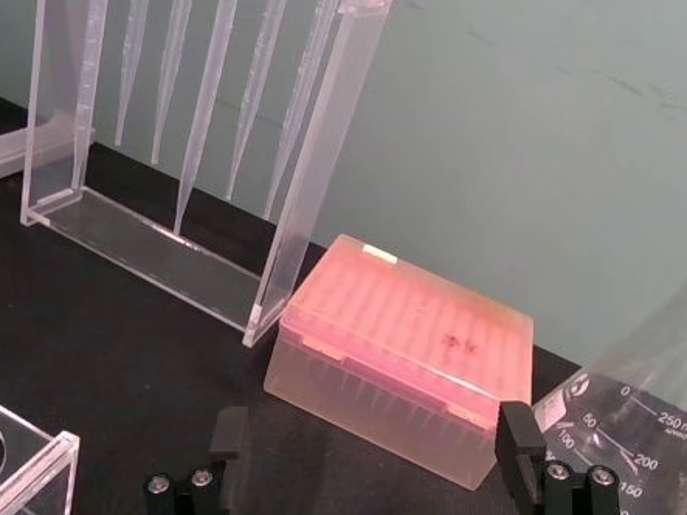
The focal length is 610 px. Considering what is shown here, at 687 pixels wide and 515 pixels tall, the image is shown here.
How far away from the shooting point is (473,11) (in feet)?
1.950

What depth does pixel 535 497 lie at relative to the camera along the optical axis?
0.144 m

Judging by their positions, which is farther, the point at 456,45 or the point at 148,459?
the point at 456,45

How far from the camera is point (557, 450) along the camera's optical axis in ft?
0.902

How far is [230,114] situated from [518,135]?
33.6 centimetres

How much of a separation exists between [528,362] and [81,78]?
0.265 m

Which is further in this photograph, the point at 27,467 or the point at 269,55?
the point at 269,55

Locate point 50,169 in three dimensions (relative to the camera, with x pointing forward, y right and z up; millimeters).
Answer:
(333, -163, 49)

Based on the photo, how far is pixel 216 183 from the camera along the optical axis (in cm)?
77.6

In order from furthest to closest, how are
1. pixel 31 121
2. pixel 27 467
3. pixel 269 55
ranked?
pixel 31 121 > pixel 269 55 > pixel 27 467

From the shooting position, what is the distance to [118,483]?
23.4cm

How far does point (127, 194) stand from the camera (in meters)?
0.401

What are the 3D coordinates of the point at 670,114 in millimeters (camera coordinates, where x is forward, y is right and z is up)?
(584, 313, 138)

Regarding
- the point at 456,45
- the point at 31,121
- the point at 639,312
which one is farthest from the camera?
the point at 639,312

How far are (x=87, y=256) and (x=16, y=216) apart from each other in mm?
51

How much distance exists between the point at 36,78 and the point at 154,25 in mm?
448

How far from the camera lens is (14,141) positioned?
383 millimetres

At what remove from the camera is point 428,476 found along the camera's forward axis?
0.936ft

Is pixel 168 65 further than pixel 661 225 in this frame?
No

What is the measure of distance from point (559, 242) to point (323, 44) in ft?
1.579

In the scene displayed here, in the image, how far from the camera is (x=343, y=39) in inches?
9.62

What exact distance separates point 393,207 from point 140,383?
475 mm

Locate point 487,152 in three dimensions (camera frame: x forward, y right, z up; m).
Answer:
(0.651, 0.153, 0.112)
